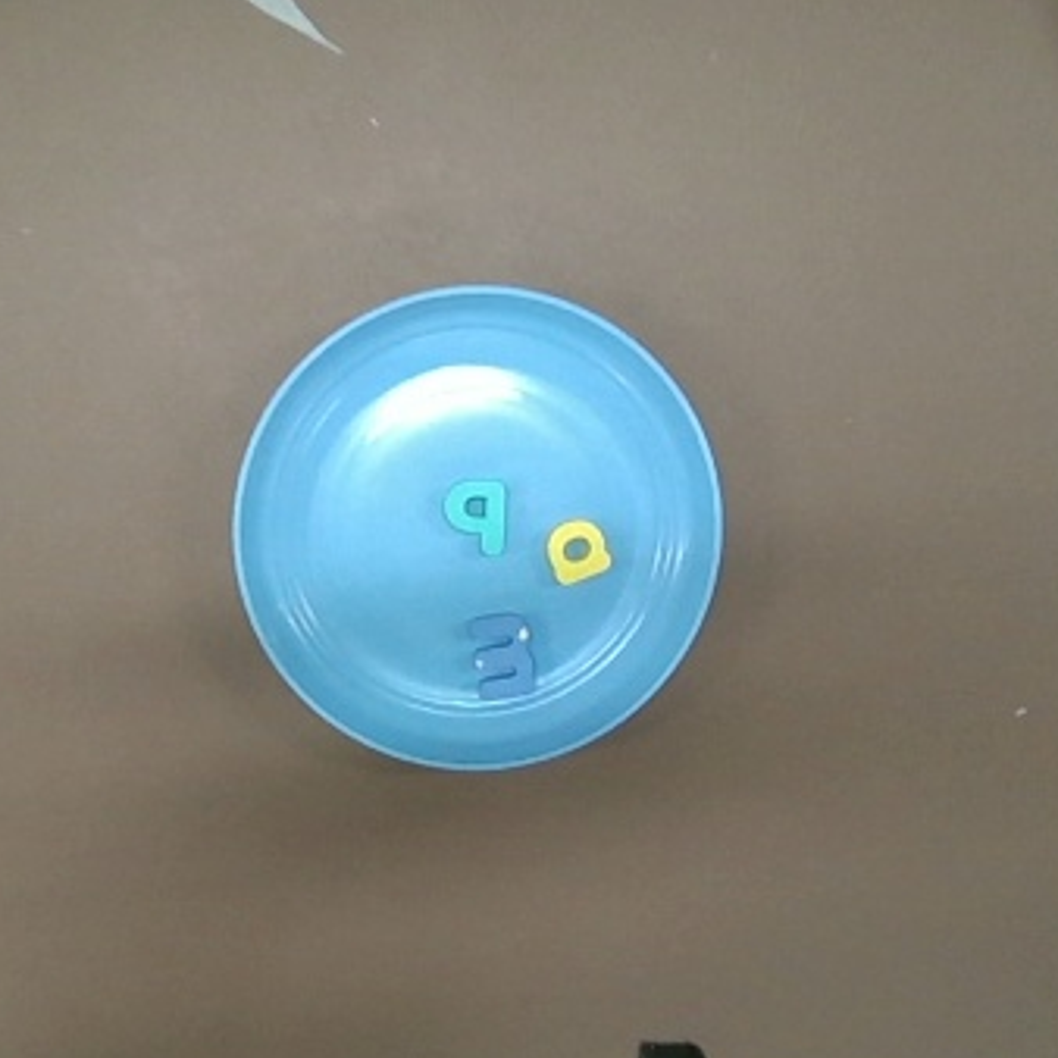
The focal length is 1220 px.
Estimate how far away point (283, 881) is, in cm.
54.5
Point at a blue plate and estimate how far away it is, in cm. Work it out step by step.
Location: (480, 502)
Edge pixels: (236, 529), (721, 529)
Span in pixels = 721 - 236 = 485 px
Physical span: about 19.7 cm
Depth = focal length * physical span / span in pixels = 1220 * 19.7 / 485 = 49.6 cm
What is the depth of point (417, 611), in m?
0.52
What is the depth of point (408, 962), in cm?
55.0
